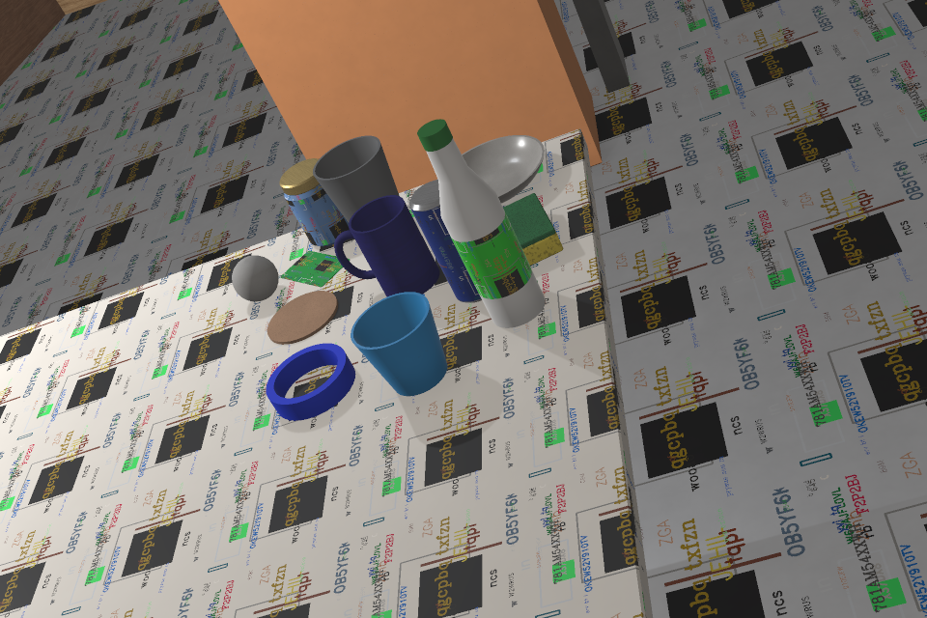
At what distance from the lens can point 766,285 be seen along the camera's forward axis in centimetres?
223.3

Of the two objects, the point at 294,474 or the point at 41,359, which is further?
the point at 41,359

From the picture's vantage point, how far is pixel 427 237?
1.368 meters

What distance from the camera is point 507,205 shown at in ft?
5.067

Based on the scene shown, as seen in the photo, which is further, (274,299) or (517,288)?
(274,299)

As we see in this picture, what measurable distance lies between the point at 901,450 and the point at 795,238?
573 mm

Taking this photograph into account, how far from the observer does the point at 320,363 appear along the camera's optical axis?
1.429 m

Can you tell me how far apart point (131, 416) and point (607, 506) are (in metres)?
0.659

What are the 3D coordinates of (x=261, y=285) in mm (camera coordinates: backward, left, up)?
(-1566, 244, 29)

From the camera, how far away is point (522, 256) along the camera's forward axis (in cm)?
132.1

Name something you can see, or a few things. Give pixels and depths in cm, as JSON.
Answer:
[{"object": "cup", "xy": [356, 182], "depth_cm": 152.9}, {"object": "bottle", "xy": [482, 233], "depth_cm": 127.8}]

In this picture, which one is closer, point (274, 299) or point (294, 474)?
point (294, 474)

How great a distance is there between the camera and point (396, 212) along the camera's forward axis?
147.3 centimetres

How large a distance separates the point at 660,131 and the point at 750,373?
85.1 centimetres

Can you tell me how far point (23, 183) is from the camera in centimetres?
408.6

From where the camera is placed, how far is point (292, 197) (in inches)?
63.10

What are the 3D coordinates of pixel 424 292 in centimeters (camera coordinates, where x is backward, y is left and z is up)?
(-146.5, 4.4, 1.9)

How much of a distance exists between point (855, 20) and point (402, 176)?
1.037m
